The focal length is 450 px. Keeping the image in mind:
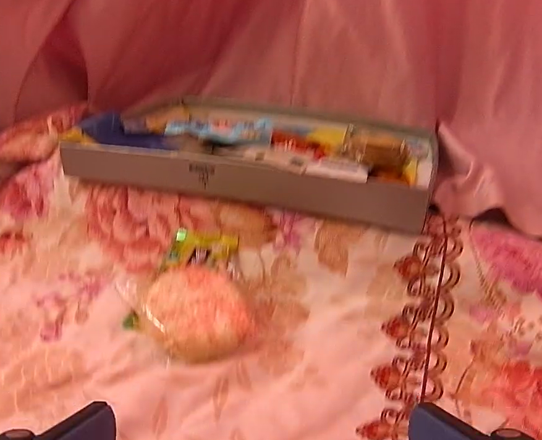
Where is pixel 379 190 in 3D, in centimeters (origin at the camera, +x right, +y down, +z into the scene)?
(8.0, -2.3, 33.1)

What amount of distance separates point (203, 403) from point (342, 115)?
415 mm

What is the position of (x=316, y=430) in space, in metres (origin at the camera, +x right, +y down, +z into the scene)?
(0.027, 0.121, 0.244)

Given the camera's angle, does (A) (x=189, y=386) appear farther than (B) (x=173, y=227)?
No

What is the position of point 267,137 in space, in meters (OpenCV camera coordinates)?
(-0.002, -0.070, 0.384)

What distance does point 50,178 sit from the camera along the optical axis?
1.501 ft

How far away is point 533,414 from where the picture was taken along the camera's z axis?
24.6 centimetres

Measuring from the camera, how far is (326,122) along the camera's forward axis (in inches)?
22.72

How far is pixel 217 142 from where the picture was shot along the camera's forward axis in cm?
40.2

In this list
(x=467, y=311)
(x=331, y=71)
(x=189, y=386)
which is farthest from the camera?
(x=331, y=71)

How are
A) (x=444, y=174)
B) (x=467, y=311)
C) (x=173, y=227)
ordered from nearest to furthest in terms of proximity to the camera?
(x=467, y=311) → (x=173, y=227) → (x=444, y=174)

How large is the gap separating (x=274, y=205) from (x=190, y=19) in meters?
0.42

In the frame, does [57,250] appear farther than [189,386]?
Yes

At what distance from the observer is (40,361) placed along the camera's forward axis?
11.23 inches

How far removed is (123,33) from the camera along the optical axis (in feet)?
1.82

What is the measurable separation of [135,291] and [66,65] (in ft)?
1.24

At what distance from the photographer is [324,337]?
0.32m

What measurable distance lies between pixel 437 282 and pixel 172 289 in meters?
0.20

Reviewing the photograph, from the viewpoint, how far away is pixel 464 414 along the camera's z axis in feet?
0.83

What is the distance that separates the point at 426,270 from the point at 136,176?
0.26 meters

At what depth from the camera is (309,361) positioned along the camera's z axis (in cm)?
30.0

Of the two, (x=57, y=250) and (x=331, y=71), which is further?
(x=331, y=71)

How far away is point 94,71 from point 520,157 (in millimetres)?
551
